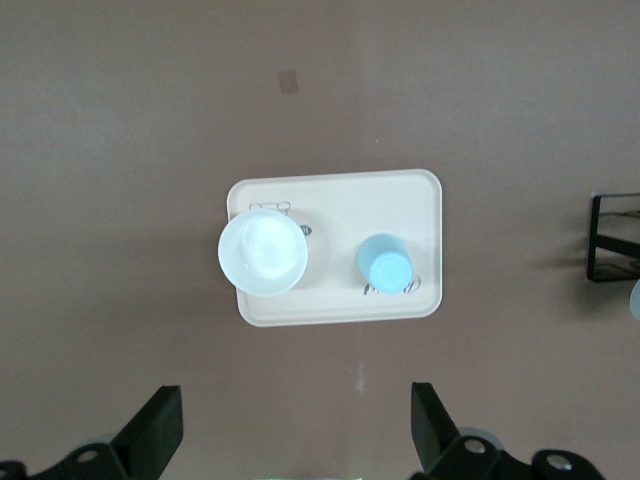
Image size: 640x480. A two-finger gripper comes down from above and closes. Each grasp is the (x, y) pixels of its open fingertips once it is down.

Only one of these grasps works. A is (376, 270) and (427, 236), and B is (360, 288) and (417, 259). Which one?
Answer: B

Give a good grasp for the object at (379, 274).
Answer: [[359, 280], [410, 248]]

